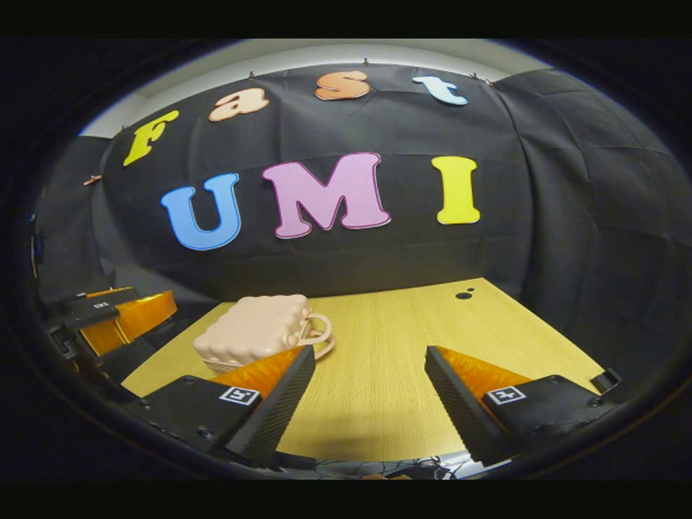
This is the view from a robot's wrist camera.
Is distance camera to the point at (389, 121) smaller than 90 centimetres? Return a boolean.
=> true
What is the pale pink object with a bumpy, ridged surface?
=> A small case with a handle
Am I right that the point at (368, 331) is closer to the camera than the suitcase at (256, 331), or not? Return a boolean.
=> false
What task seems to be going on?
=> The open gripper seems to be getting ready to handle the object on the table.
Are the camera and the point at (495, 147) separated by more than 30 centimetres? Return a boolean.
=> true
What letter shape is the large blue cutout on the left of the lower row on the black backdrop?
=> The letter U
